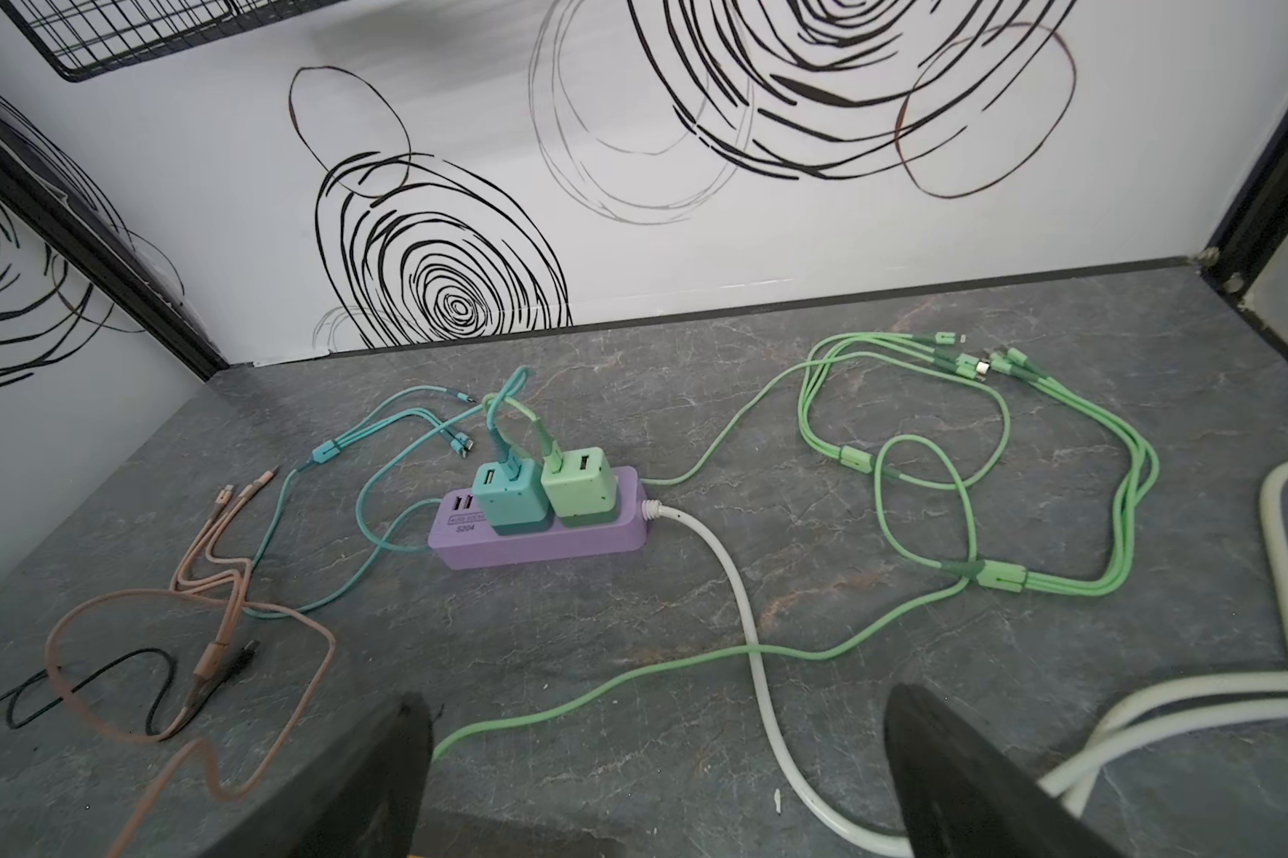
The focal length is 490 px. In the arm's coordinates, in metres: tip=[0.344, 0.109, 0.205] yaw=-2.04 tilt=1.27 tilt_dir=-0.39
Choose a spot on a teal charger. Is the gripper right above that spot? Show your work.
Teal charger: at (514, 500)
Spot straight below the gripper: (754, 856)
Offset right in the image ≈ -0.121 m
Offset up in the image ≈ 0.165 m
Image right, in the arm's axes = (cos(yaw), sin(yaw)) = (cos(-2.04), sin(-2.04)) = (-0.452, -0.892)
Image up, in the arm's axes = (-sin(yaw), cos(yaw)) = (0.892, -0.452)
Move = offset right · image right + offset up · image up = -0.121 · (-0.452, -0.892) + 0.165 · (0.892, -0.452) = (0.202, 0.033) m
New position = tip + move = (0.344, 0.109) + (0.202, 0.033) = (0.546, 0.142) m
Distance to move = √(0.202² + 0.033²) = 0.205 m
Lined up (within 0.02 m)? 0.205 ≥ 0.02, so no
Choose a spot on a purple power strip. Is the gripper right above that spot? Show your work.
Purple power strip: at (465, 543)
Spot straight below the gripper: (754, 856)
Offset right in the image ≈ -0.176 m
Offset up in the image ≈ 0.168 m
Image right, in the arm's axes = (cos(yaw), sin(yaw)) = (cos(-2.04), sin(-2.04)) = (-0.452, -0.892)
Image up, in the arm's axes = (-sin(yaw), cos(yaw)) = (0.892, -0.452)
Move = offset right · image right + offset up · image up = -0.176 · (-0.452, -0.892) + 0.168 · (0.892, -0.452) = (0.229, 0.081) m
New position = tip + move = (0.344, 0.109) + (0.229, 0.081) = (0.573, 0.190) m
Distance to move = √(0.229² + 0.081²) = 0.243 m
Lined up (within 0.02 m)? 0.243 ≥ 0.02, so no
